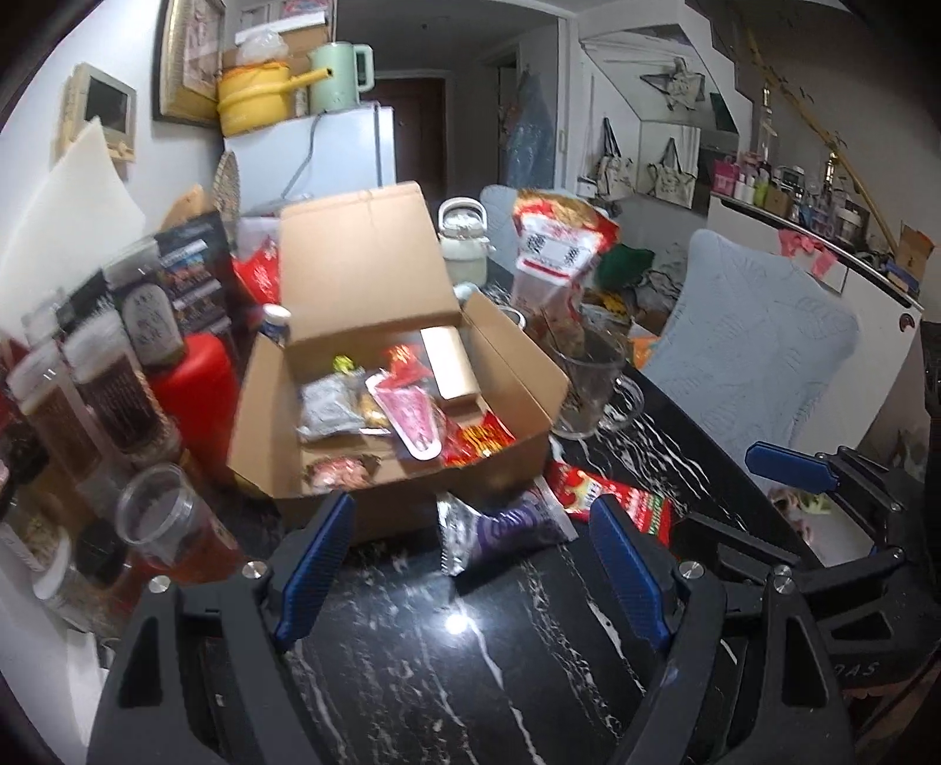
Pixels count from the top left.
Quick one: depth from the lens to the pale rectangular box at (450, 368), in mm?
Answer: 423 mm
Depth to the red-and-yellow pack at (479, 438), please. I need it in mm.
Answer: 356 mm
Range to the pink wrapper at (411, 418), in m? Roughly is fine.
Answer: 0.36 m
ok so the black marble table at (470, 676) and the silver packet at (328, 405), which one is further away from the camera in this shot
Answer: The silver packet
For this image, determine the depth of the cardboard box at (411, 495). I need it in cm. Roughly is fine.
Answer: 27 cm
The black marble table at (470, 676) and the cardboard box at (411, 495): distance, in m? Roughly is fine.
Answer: 0.15 m
